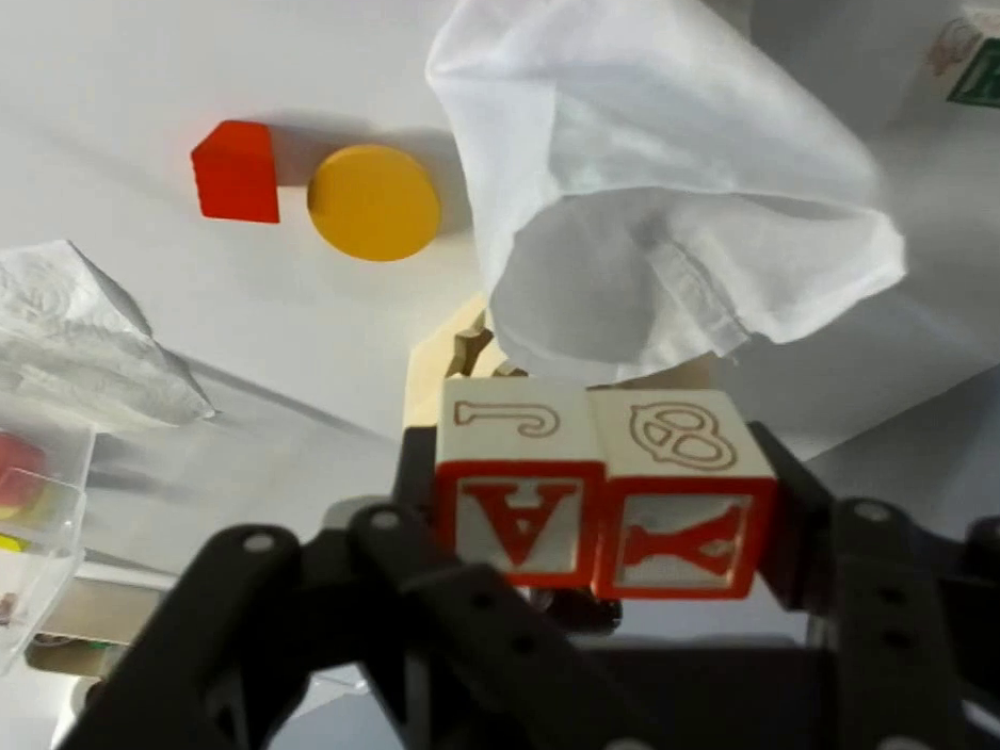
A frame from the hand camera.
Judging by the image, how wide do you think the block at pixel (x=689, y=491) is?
Roughly 0.030 m.
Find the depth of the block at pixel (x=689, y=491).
Approximately 0.139 m.
